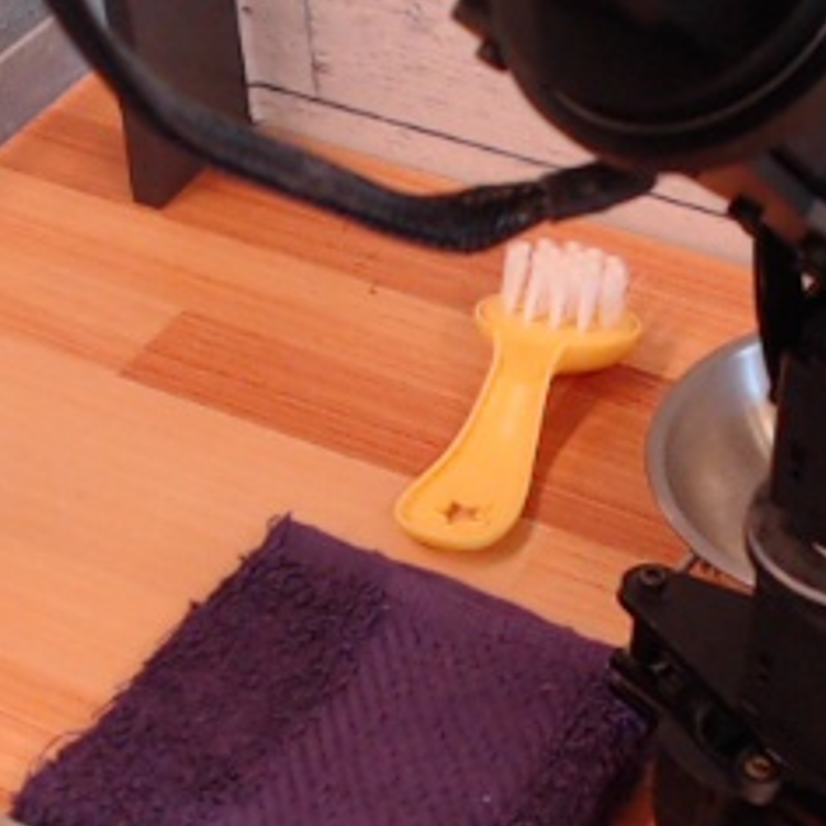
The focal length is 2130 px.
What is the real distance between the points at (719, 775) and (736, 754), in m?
0.005
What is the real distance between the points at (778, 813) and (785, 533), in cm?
7.0
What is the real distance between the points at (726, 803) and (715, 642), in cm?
3.2
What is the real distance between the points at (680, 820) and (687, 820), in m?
0.002
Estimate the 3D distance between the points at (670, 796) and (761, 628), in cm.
5.2
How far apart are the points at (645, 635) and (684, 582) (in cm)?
1.3
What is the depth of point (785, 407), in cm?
32.6
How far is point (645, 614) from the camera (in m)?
0.39
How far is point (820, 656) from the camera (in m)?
0.35
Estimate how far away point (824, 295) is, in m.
0.33
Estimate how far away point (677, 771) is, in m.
0.39
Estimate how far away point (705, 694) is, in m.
0.39
